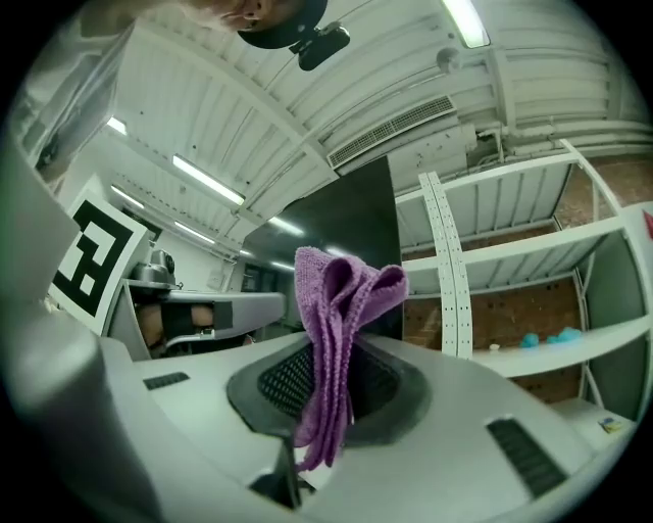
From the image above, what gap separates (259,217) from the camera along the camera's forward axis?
292.2 centimetres

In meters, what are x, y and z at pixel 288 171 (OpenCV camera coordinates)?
(-0.589, -1.163, 1.874)

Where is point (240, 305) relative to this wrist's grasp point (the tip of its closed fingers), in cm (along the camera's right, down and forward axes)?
(-5.8, -1.8, -0.9)

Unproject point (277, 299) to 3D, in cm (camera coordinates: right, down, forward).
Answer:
(-4.8, 3.7, 12.8)

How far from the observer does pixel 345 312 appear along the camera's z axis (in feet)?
0.300

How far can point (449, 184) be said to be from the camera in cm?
64.9

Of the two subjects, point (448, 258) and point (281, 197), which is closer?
point (448, 258)

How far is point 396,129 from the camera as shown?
99.2cm

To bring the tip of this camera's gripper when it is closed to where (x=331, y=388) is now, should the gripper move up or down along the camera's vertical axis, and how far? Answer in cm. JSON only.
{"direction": "down", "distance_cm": 2.4}

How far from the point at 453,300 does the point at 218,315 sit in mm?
655

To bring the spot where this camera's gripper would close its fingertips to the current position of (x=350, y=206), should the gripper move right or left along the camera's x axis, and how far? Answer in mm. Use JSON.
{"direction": "right", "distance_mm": 69}

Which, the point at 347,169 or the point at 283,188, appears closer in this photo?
the point at 347,169

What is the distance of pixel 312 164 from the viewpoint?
1.749 m

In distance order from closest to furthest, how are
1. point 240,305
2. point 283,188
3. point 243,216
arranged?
point 240,305
point 283,188
point 243,216

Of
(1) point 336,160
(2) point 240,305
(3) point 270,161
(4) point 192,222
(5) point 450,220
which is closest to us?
(2) point 240,305

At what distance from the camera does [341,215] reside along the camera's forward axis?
0.515 m

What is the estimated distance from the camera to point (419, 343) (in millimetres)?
989

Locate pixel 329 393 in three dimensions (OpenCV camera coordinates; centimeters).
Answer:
(-0.2, 8.0, 7.3)

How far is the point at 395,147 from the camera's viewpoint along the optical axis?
1.153m

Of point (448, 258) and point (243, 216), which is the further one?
point (243, 216)

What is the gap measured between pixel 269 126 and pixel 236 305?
1.993 metres

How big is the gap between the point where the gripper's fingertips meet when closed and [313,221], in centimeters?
55.0

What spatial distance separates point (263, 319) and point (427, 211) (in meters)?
1.034

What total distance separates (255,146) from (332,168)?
1052mm

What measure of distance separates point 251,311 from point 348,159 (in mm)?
1585

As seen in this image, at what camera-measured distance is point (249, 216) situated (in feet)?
9.005

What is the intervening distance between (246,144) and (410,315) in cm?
256.1
